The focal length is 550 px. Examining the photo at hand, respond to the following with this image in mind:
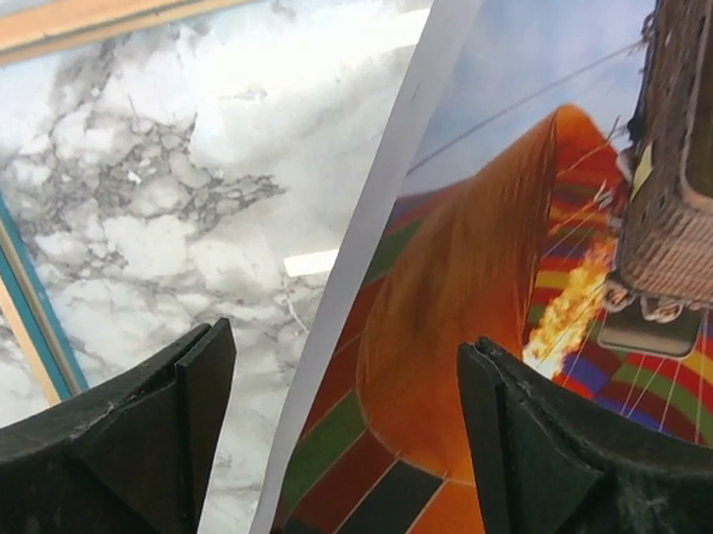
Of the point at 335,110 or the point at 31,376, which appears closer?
the point at 335,110

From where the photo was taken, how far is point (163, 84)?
27.7 centimetres

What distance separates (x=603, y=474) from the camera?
0.064 metres

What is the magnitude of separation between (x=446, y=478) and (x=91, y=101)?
26.8 cm

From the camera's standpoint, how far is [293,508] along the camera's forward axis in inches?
9.10

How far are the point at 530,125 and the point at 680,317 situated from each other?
0.349 feet

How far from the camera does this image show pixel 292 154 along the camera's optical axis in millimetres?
271

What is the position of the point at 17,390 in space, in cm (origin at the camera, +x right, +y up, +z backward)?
(-26.7, -9.7, -43.0)

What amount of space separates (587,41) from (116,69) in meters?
0.223

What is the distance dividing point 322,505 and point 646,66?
222mm

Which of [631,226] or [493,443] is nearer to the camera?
[493,443]

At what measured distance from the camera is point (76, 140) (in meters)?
0.309

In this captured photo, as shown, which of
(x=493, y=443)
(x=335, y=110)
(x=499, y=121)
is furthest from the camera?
(x=335, y=110)

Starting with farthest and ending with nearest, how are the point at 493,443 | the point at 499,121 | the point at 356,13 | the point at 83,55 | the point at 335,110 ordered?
1. the point at 83,55
2. the point at 335,110
3. the point at 356,13
4. the point at 499,121
5. the point at 493,443

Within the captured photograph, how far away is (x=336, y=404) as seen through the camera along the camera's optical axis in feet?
0.725

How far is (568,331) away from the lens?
9.28 inches

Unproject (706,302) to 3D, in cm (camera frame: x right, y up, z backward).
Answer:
(14.7, -1.5, -22.6)

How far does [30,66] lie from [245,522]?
33.2cm

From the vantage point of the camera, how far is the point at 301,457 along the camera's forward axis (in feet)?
0.728

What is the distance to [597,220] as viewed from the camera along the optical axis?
21.8 centimetres

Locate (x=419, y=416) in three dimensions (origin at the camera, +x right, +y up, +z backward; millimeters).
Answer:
(28, -67, -243)

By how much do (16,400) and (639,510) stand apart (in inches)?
19.41

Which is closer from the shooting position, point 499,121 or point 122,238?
point 499,121
